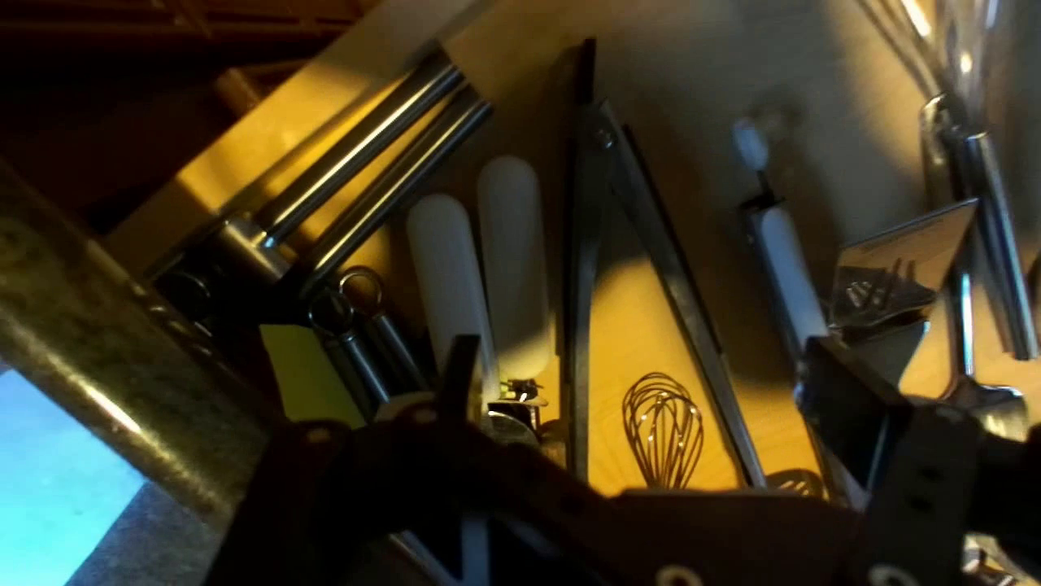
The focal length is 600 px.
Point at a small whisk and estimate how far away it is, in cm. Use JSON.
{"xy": [663, 427], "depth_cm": 32.5}
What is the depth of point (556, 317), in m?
0.295
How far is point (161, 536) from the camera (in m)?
0.153
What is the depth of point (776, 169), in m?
0.270
